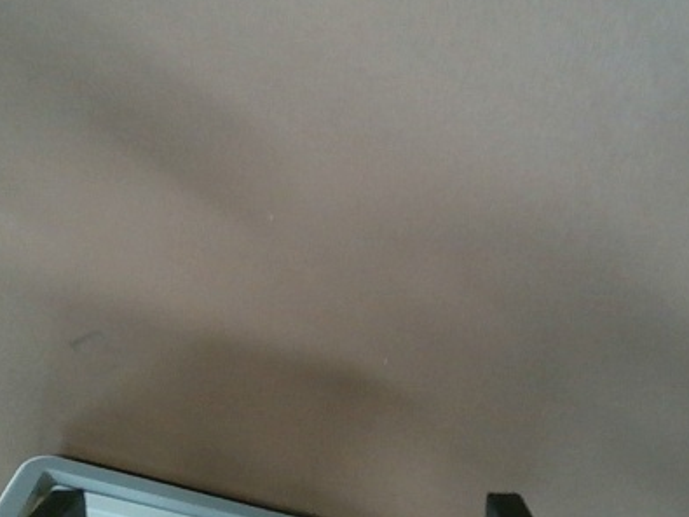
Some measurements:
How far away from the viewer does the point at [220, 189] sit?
Around 13 inches.
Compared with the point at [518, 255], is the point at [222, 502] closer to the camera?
No.
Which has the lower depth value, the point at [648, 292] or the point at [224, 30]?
The point at [224, 30].
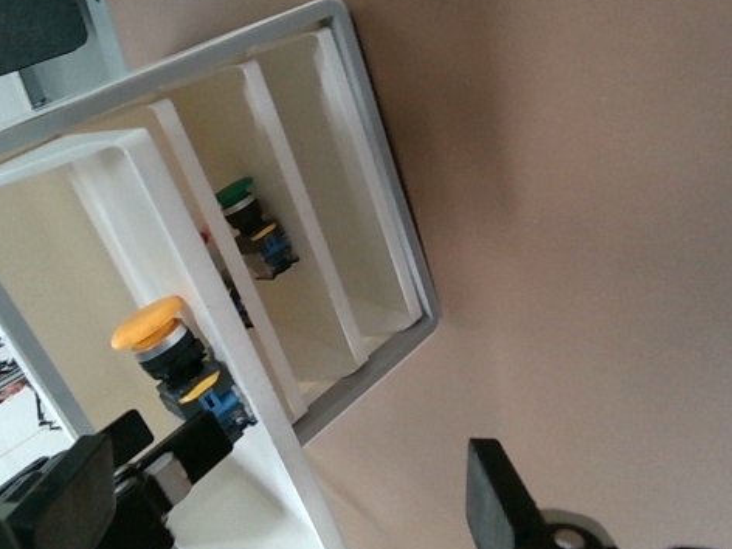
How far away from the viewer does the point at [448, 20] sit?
Around 14 inches.
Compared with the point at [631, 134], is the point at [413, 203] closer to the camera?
No.
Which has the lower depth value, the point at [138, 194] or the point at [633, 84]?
The point at [138, 194].
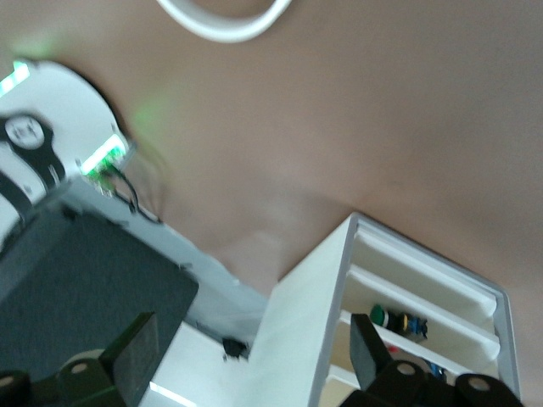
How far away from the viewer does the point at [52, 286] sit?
Around 93 inches.
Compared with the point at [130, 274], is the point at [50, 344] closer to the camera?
Yes.
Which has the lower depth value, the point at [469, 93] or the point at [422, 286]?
The point at [469, 93].
